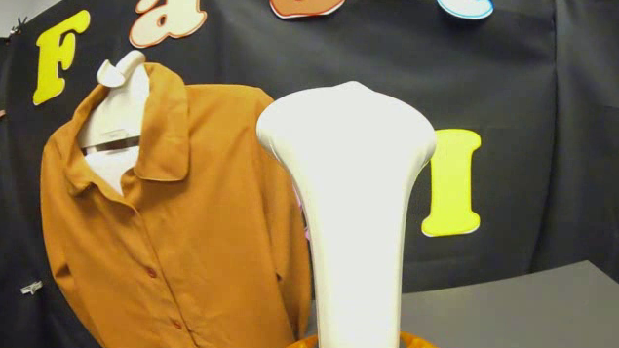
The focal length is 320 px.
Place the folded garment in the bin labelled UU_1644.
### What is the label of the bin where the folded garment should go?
The folded garment should go in the bin labelled UU_1644.

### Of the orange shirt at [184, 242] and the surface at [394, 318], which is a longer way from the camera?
That's the orange shirt at [184, 242].

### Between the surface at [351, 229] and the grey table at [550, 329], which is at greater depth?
My answer is the grey table at [550, 329].

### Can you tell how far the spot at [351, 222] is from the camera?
Estimated at 10.6 cm.

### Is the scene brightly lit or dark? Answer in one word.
Bright

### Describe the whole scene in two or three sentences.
An orange-brown collared shirt hangs on a white hanger in front of a black cloth backdrop decorated with colourful cut-out letters. A smooth white object with a wide, rounded top stands in the foreground, partly blocking the view. A grey surface is visible at the lower right.

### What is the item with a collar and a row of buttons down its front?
An orange-brown shirt

